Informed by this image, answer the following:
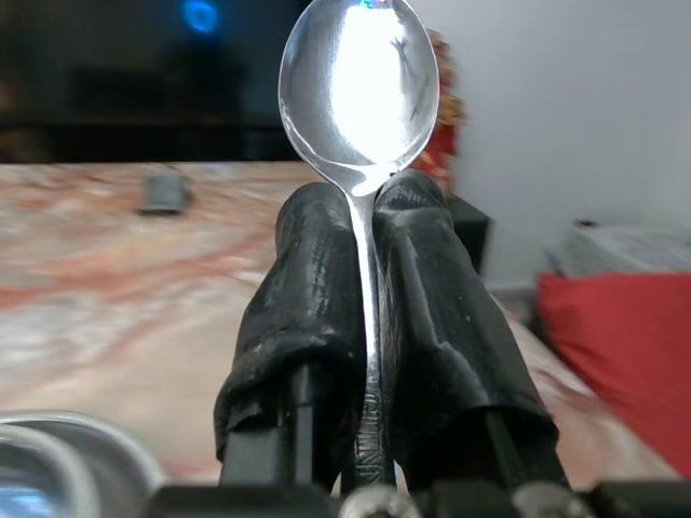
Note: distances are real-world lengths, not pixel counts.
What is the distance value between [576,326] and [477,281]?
854 millimetres

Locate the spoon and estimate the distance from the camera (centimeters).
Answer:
[361, 93], 11.3 centimeters

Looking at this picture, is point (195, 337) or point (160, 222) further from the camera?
point (160, 222)

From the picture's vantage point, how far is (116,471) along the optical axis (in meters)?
0.207

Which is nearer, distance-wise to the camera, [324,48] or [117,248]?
[324,48]

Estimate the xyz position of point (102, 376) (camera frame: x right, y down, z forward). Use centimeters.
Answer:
(-18.0, 8.6, 32.0)

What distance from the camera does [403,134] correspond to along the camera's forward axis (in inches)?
4.43

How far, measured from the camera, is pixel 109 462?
21.1 centimetres

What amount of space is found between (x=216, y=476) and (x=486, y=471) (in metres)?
0.227

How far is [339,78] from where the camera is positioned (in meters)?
0.113

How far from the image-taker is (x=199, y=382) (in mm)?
319

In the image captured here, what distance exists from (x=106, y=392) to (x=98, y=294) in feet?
0.490

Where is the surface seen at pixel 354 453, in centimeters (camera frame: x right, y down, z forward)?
(0.2, 3.3, 7.3)

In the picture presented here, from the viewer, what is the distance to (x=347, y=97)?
0.370ft

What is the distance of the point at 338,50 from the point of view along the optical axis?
0.112 m

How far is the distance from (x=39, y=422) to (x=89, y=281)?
0.247 metres

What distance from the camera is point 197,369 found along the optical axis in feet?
1.091

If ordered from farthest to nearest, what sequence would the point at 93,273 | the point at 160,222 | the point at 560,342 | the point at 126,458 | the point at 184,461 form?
the point at 560,342 > the point at 160,222 > the point at 93,273 > the point at 184,461 > the point at 126,458
